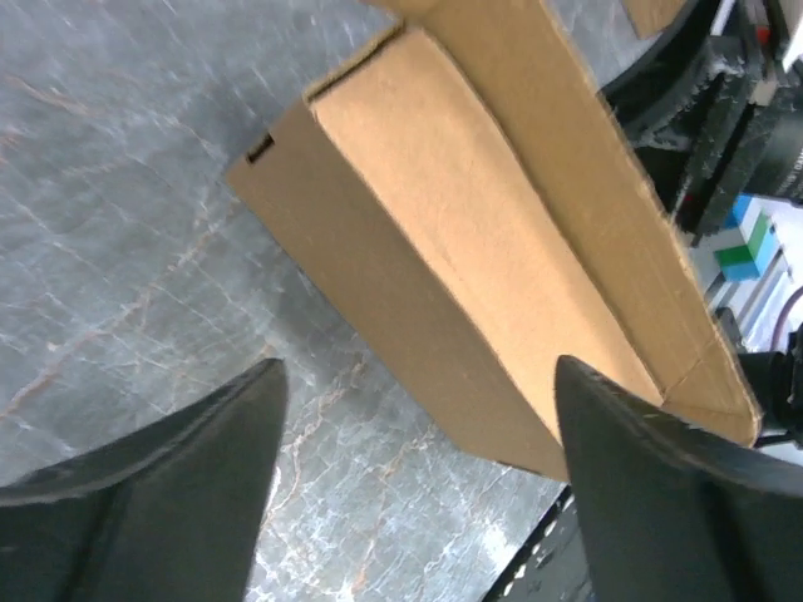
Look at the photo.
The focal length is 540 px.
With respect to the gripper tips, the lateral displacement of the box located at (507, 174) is 31 mm to the right.
